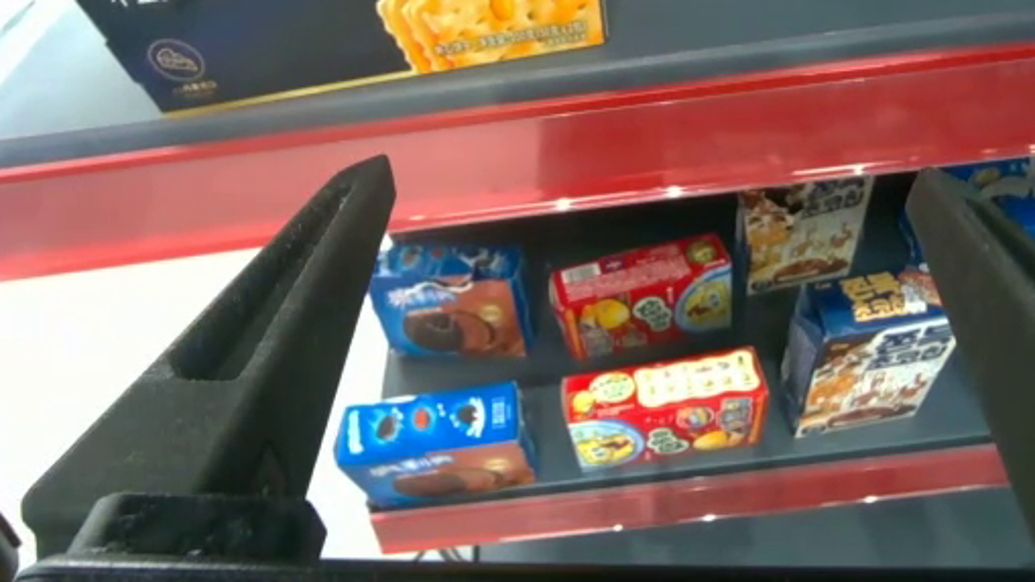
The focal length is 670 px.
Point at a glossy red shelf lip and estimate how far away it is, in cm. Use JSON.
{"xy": [893, 112], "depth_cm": 22.9}
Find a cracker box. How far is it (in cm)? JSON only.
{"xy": [659, 410], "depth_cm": 46.3}
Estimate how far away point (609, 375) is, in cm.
47.8
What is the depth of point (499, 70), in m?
0.23
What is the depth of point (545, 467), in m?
0.51
